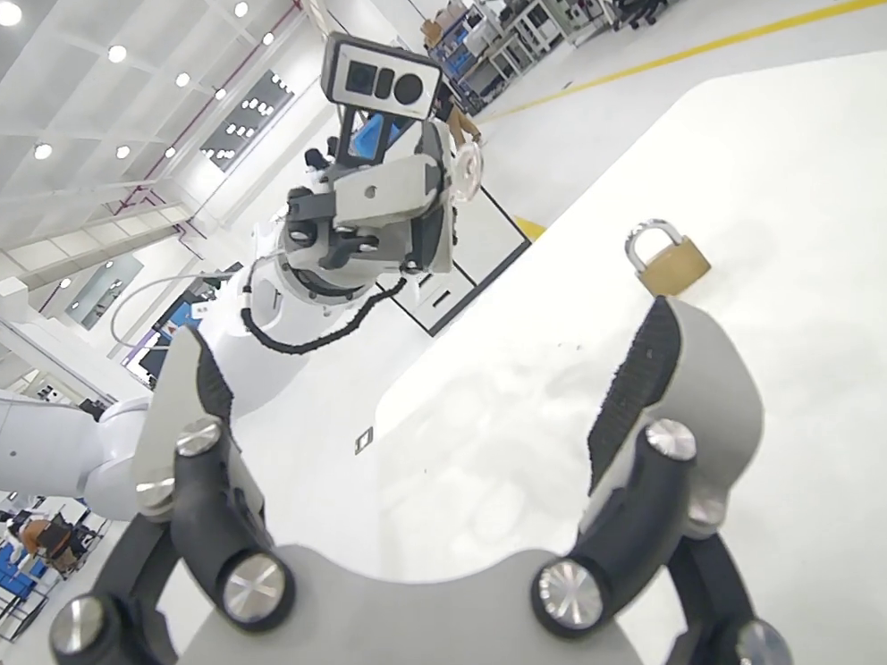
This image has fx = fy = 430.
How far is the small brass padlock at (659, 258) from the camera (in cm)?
29.3
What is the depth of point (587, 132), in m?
2.740
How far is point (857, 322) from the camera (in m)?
0.200
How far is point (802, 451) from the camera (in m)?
0.182
